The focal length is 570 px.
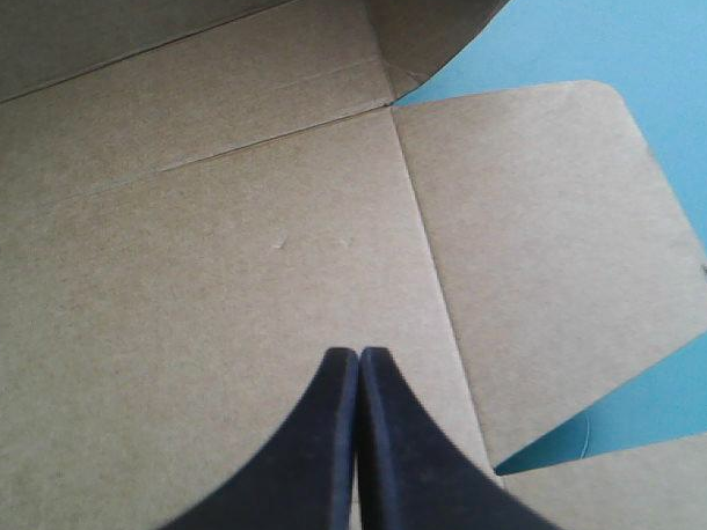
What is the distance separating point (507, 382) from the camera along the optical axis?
26.7 centimetres

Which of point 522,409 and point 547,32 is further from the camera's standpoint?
point 547,32

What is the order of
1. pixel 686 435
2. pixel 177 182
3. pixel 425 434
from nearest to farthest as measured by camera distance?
pixel 425 434 < pixel 686 435 < pixel 177 182

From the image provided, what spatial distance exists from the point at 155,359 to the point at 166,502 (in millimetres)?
71

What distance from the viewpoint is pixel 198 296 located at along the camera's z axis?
313 mm

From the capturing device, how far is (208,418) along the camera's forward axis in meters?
0.279

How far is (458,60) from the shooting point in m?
0.423

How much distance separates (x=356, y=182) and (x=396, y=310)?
0.276 feet

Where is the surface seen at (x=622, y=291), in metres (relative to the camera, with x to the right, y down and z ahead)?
(0.132, 0.013, 0.285)

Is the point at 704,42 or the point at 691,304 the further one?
the point at 704,42

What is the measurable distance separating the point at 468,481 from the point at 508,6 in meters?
0.467

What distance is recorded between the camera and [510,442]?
25.5 cm

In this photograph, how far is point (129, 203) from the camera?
1.153 feet

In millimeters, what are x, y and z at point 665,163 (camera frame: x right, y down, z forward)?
(192, -63, 354)

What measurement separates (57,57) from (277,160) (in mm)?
176

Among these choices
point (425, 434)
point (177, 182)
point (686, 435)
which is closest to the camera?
point (425, 434)

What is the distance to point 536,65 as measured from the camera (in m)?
0.415

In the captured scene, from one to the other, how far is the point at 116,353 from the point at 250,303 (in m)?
0.075

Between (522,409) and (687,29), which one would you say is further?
(687,29)

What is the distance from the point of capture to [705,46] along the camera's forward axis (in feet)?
1.370

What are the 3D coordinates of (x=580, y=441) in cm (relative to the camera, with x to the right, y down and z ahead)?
(10.1, 7.9, 26.3)

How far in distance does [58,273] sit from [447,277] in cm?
22.5

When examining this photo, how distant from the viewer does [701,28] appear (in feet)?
1.412
